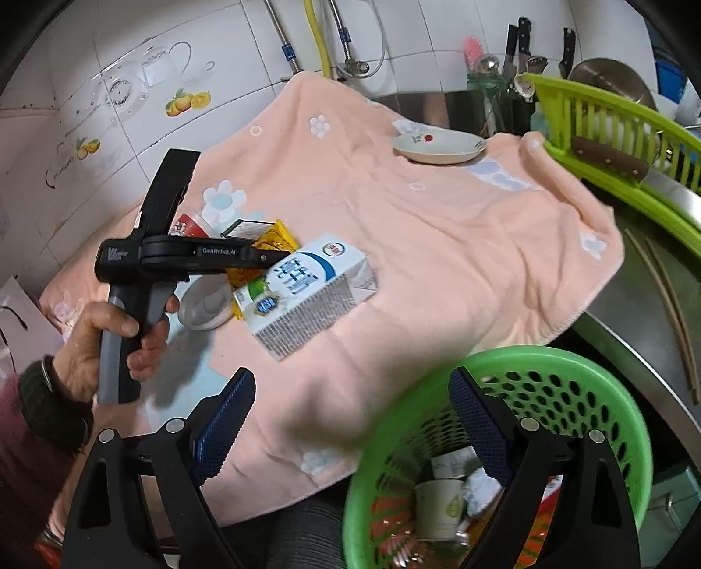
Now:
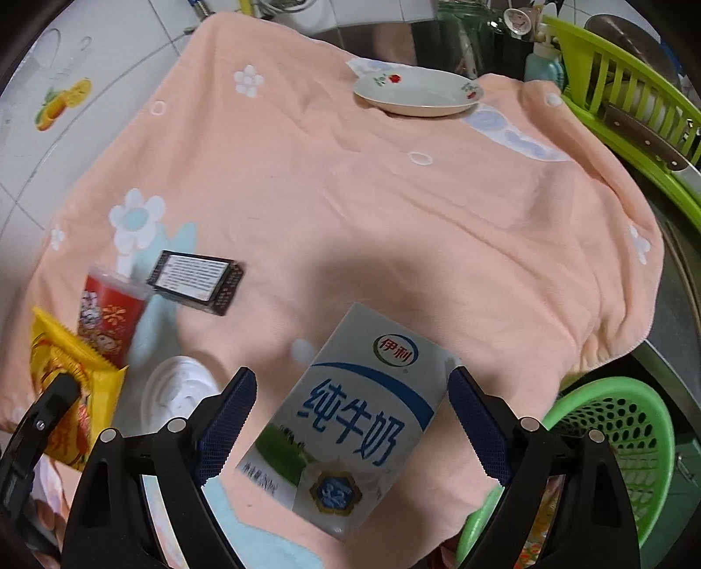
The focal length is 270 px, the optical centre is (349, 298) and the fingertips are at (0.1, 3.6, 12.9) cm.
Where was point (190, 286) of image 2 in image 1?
[250, 235]
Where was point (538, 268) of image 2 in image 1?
[465, 239]
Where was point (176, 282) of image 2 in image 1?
[241, 234]
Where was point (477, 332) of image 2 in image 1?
[403, 269]
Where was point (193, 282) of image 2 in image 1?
[252, 233]
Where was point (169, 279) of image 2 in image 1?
[237, 232]
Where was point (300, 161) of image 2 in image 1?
[341, 184]
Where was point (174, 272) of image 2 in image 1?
[241, 229]
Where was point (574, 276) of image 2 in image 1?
[497, 247]
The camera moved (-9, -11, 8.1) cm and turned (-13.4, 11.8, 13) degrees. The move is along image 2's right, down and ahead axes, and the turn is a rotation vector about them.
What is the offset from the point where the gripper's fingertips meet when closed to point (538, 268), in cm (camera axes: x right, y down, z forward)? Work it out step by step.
Same point in image 1: (465, 239)
Lens distortion: too large to triangulate
Depth by eye ≈ 15.3 cm
Right of the camera ≈ 13.1 cm
Down from the camera ≈ -2.1 cm
Offset = (right, down, depth) − fingertips = (13.1, -2.1, 15.3) − (0.1, 3.6, 12.9) = (13.0, -5.7, 2.4) cm
Between the fingers? no
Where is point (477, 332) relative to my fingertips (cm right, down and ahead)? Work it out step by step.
Same point in image 1: (403, 269)
Lens distortion: small
Without the rotation = (403, 269) rotated by (13.4, -11.8, -13) degrees = (333, 198)
Shift in x = 333 − 477 = -144 px
Pixels from centre = 333 − 349 = -16 px
Depth = (focal length × move right − pixels from centre × move ahead) ÷ shift = (270 × (-9) − (-16) × 8.1) ÷ (-144) = (-2430 − (-129.6)) ÷ (-144) = -2300.4 ÷ (-144) = 16.0 cm
Right of the camera ≈ 8.3 cm
Down from the camera ≈ 2.2 cm
Offset = (right, down, depth) − fingertips = (8.3, 2.2, 16.0) − (0.1, 3.6, 12.9) = (8.2, -1.4, 3.1) cm
Between the fingers? no
